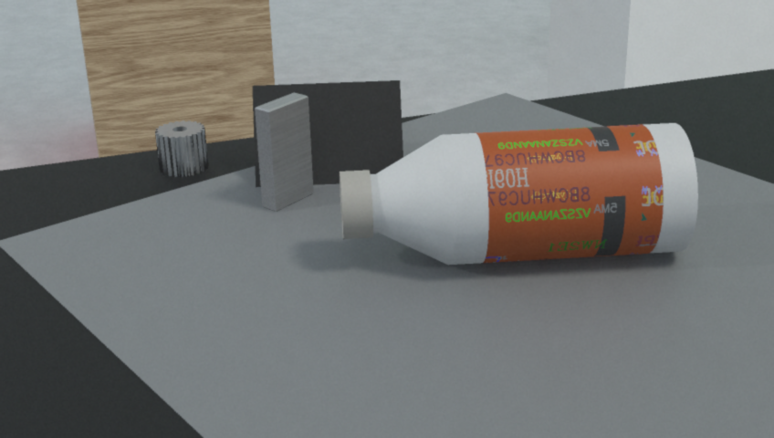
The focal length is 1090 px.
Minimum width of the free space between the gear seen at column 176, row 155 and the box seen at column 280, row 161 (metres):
0.061
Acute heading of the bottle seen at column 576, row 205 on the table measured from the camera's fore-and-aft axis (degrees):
86
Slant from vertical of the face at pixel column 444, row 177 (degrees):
38
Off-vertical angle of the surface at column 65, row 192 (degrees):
90
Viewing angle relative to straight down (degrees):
65
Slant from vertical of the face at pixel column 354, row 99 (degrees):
29
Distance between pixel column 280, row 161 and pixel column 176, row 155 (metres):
0.078
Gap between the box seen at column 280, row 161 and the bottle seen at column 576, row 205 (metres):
0.055
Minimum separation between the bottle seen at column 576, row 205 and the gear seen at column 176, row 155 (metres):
0.126
